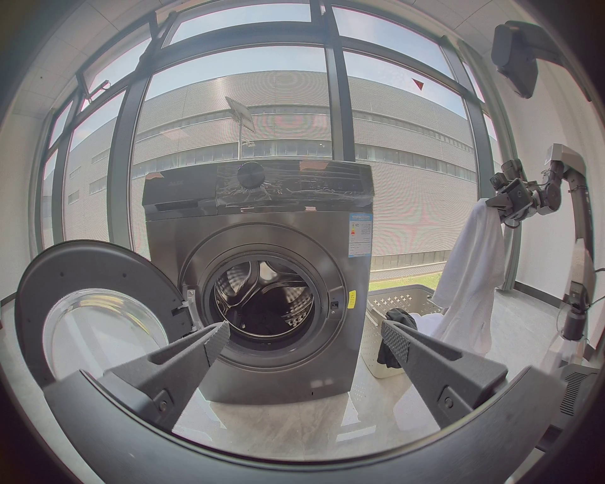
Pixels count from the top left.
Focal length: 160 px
distance from pixel (188, 298) to pixel (269, 204) (cm): 29.0
distance from pixel (331, 300) to pixel (343, 222) (cm): 18.6
distance from pixel (379, 320) to pixel (314, 353) (cm): 29.8
deeper object, pixel (269, 204) vs pixel (314, 353): pixel (314, 353)
